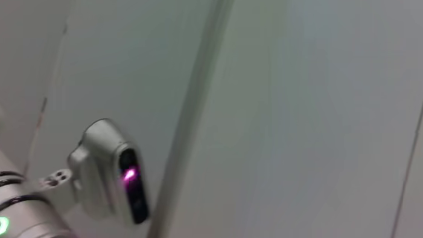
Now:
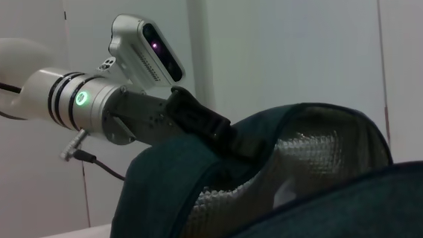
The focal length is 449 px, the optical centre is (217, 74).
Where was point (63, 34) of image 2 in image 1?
[50, 57]
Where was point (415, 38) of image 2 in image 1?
out of view
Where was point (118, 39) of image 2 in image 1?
[85, 152]
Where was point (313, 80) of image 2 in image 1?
[297, 234]
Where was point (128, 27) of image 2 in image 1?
[104, 145]
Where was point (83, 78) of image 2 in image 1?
[17, 191]
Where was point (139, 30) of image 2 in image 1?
[117, 153]
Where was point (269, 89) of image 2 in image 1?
[243, 211]
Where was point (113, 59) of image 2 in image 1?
[68, 173]
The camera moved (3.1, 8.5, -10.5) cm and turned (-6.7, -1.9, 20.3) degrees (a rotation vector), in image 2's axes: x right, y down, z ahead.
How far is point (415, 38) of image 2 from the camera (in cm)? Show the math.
Same point in image 1: out of view, so can't triangulate
Depth ≈ 54.4 cm
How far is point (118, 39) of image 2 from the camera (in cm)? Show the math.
Same point in image 1: (85, 152)
Lens distortion: small
Without the rotation = (85, 152) rotated by (6.7, 1.9, -20.3) degrees = (128, 136)
Parallax in y = 136 − 39 = 97 px
Pixels from centre = 136 − 74 = 62 px
Depth = (focal length × move down − pixels from centre × move ahead) ÷ parallax = (449 × 8.5 − 62 × (-10.5)) ÷ 97 = (3816.5 − (-651)) ÷ 97 = 4467.5 ÷ 97 = 46.1 cm
